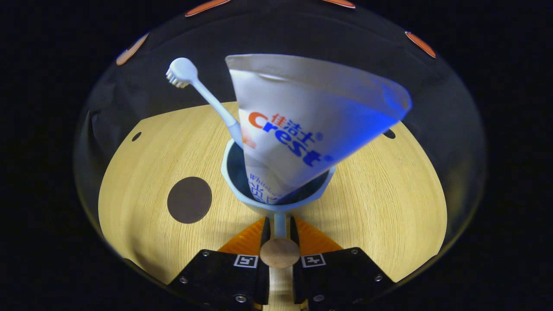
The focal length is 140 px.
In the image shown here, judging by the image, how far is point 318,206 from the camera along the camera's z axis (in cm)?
16.3

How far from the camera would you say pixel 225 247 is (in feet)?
0.26

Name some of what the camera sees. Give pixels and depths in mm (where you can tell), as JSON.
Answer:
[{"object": "dark round coaster", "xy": [189, 199], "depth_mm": 164}, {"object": "pale blue cup", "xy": [242, 181]}, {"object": "wooden desktop", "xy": [389, 207], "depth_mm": 150}, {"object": "toothpaste tube", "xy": [297, 125]}, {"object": "white toothbrush", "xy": [205, 93]}]

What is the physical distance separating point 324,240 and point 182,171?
0.23 m

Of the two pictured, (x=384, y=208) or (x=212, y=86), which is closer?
(x=384, y=208)

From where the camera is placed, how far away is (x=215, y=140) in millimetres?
234

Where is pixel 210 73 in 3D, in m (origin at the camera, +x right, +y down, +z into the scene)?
(-0.159, -0.234, 0.238)

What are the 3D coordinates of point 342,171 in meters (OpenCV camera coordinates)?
(0.099, 0.019, 0.194)

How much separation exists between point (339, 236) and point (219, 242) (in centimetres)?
14.8

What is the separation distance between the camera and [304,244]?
0.270ft

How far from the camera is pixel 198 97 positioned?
310 mm

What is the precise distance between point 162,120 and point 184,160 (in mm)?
255

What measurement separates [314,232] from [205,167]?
18.2 cm

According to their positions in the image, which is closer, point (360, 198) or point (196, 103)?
point (360, 198)

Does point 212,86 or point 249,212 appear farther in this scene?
point 212,86

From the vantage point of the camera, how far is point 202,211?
15.6 cm

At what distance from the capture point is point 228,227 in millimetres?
144

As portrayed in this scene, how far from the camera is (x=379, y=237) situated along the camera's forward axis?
12.3cm
